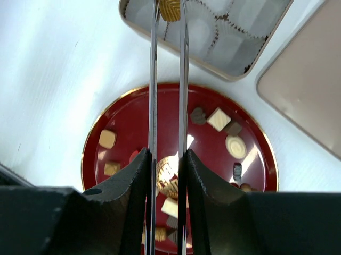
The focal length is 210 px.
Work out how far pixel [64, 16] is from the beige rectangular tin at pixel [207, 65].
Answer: That's roughly 0.250 metres.
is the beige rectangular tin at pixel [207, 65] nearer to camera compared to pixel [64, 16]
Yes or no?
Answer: Yes
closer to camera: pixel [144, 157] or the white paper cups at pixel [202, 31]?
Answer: It looks like pixel [144, 157] is nearer.
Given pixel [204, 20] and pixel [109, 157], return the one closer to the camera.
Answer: It's pixel [204, 20].
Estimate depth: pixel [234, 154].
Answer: 0.303 metres from the camera.
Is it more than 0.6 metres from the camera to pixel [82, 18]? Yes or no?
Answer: No
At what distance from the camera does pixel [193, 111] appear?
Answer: Roughly 0.302 metres from the viewpoint.
